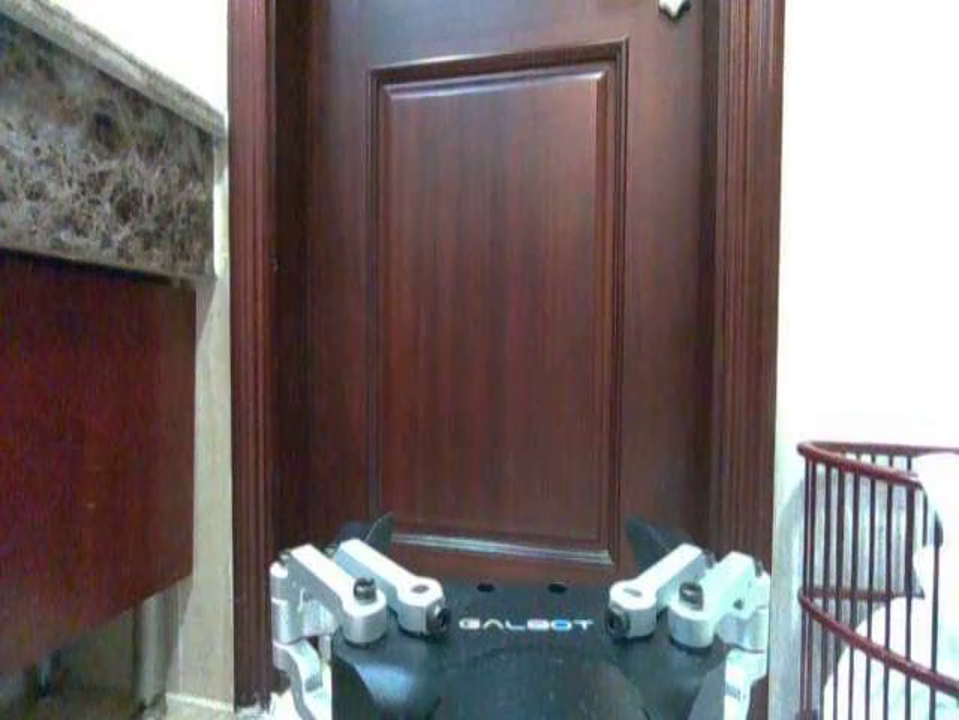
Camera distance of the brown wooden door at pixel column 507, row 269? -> 31.7 inches.
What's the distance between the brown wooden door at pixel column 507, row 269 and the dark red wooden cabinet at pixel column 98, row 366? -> 23.1 inches.
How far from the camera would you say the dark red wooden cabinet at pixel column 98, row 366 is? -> 25.2 inches.
